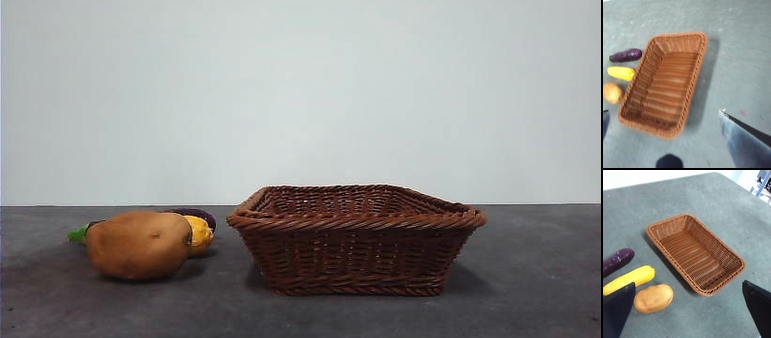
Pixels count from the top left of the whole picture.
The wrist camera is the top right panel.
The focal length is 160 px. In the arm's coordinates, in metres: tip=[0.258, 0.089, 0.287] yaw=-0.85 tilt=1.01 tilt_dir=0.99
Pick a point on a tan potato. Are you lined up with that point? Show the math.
Tan potato: pixel (611, 92)
Going straight down, the gripper lands at: (717, 163)
Offset right in the picture ≈ -0.277 m
Offset up in the picture ≈ 0.200 m
Picture right, in the arm's axes = (cos(yaw), sin(yaw)) = (cos(-0.85), sin(-0.85)) = (0.660, -0.751)
Picture up, in the arm's axes = (-sin(yaw), cos(yaw)) = (0.751, 0.660)
Move = offset right × picture right + offset up × picture up = -0.277 × (0.660, -0.751) + 0.200 × (0.751, 0.660) = (-0.033, 0.340) m
New position = tip + move = (0.258, 0.089) + (-0.033, 0.340) = (0.225, 0.429) m
Distance to move = √((-0.033)² + 0.340²) = 0.342 m
Lined up (within 0.02 m)? 0.342 ≥ 0.02, so no
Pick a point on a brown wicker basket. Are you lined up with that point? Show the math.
Brown wicker basket: pixel (664, 83)
Going straight down, the gripper lands at: (717, 163)
Offset right in the picture ≈ -0.118 m
Offset up in the picture ≈ 0.218 m
Picture right, in the arm's axes = (cos(yaw), sin(yaw)) = (cos(-0.85), sin(-0.85)) = (0.660, -0.751)
Picture up, in the arm's axes = (-sin(yaw), cos(yaw)) = (0.751, 0.660)
Move = offset right × picture right + offset up × picture up = -0.118 × (0.660, -0.751) + 0.218 × (0.751, 0.660) = (0.086, 0.232) m
New position = tip + move = (0.258, 0.089) + (0.086, 0.232) = (0.344, 0.321) m
Distance to move = √(0.086² + 0.232²) = 0.247 m
Lined up (within 0.02 m)? 0.247 ≥ 0.02, so no
